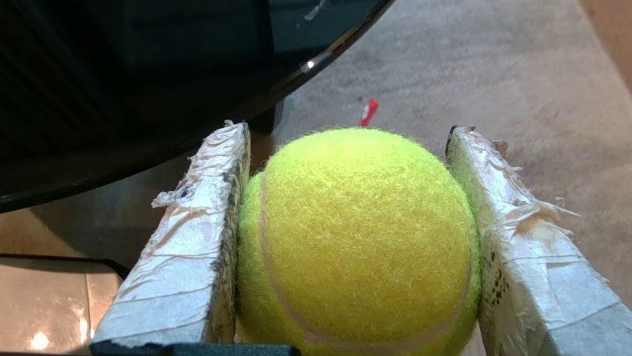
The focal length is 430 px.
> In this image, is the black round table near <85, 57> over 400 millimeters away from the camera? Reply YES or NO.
NO
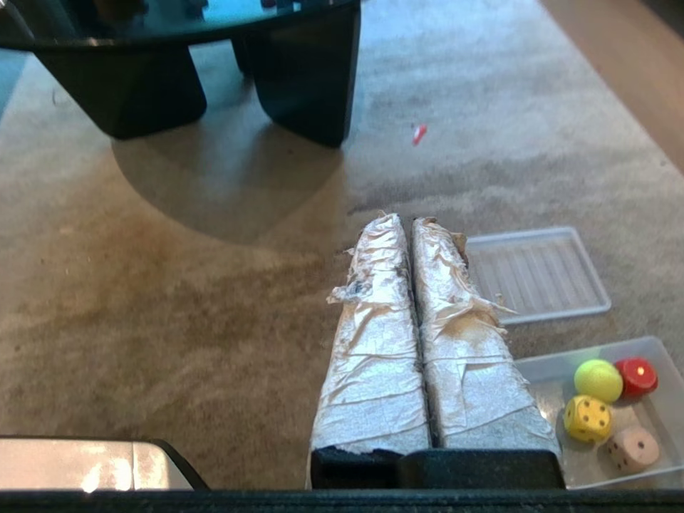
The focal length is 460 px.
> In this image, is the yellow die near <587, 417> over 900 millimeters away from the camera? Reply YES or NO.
NO
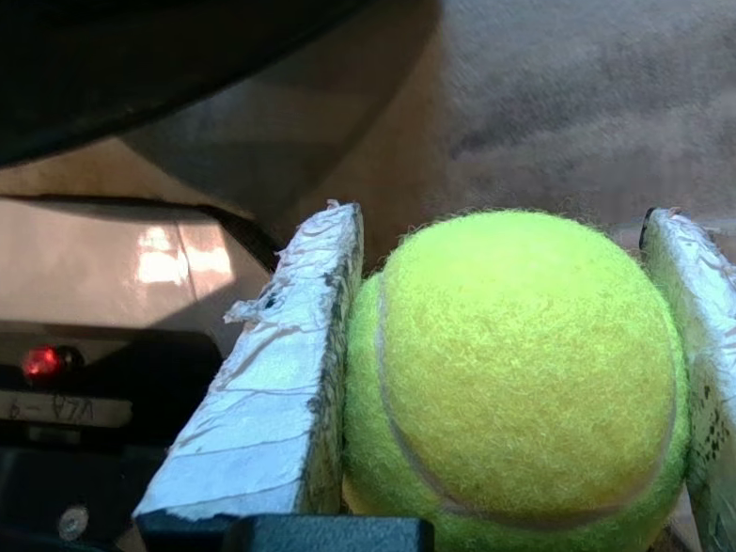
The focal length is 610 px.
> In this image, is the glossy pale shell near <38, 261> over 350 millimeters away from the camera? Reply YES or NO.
YES
